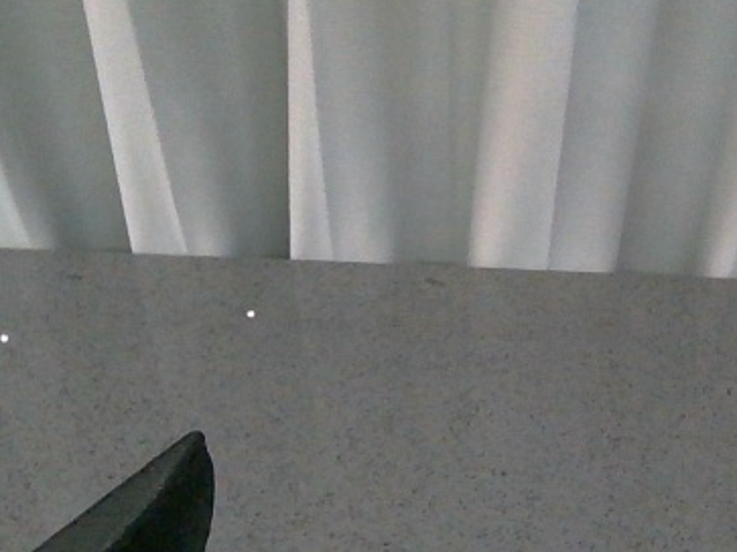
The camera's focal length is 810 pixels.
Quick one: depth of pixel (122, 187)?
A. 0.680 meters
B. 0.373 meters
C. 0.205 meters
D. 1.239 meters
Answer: A.
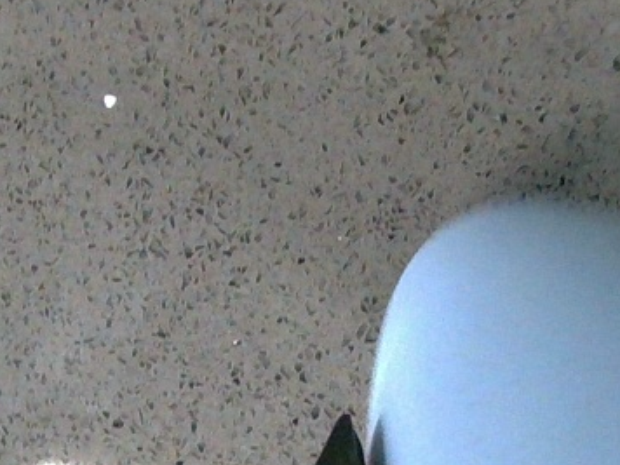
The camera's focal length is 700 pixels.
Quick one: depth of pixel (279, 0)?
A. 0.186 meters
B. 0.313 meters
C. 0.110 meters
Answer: A.
